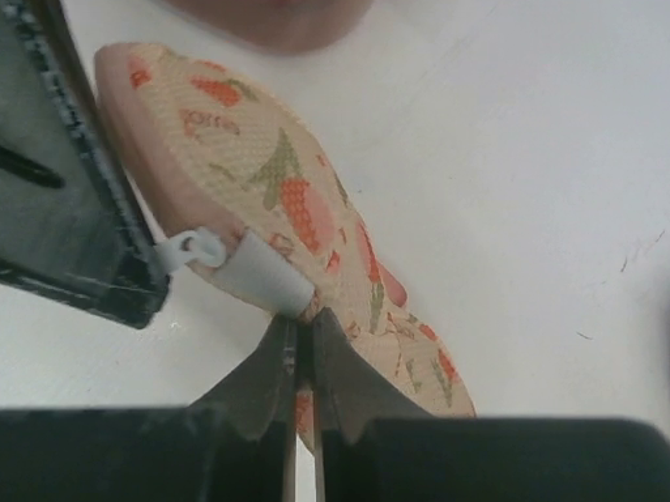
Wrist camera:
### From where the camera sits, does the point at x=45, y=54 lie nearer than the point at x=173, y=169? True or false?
true

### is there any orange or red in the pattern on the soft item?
yes, there is

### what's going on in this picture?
a dark gripper is at a soft, patterned item with a white piece on its edge, over a pale scuffed surface, with a dark worn-edged object at the left.

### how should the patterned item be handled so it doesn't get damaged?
grip it gently and avoid tugging, since the thin material could snag or tear.

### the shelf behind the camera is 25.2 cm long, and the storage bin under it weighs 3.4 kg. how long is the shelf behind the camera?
the shelf is 25.2 cm long.

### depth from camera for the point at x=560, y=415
approximately 38.8 cm

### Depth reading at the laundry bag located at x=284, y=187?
approximately 14.0 cm

